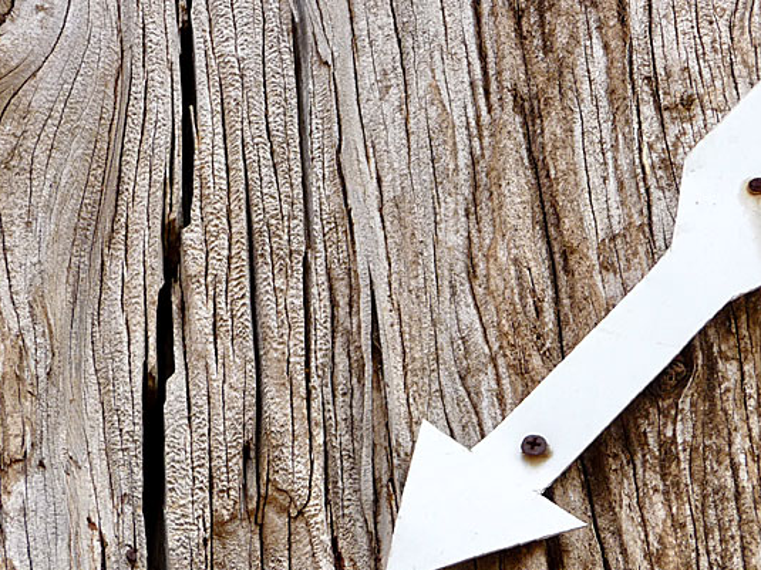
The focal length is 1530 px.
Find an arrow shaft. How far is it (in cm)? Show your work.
Position in the image: (606, 370)
Opposite edges: (498, 478), (711, 265)
Apparent span = sqrt((711 - 498)^2 + (478 - 265)^2) = 301 px
Actual span: about 10.2 cm
Distance from the camera = focal length * actual span / apparent span = 1530 * 10.2 / 301 = 51.8 cm
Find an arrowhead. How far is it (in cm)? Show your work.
Position in the image: (461, 511)
Opposite edges: (397, 513), (582, 522)
Apparent span = sqrt((582 - 397)^2 + (522 - 513)^2) = 185 px
Actual span: about 6.2 cm
Distance from the camera = focal length * actual span / apparent span = 1530 * 6.2 / 185 = 51.3 cm
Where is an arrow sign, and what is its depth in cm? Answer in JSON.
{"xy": [710, 262], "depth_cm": 52.1}
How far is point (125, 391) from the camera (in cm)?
53.3
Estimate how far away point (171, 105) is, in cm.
55.7
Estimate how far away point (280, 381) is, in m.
0.543
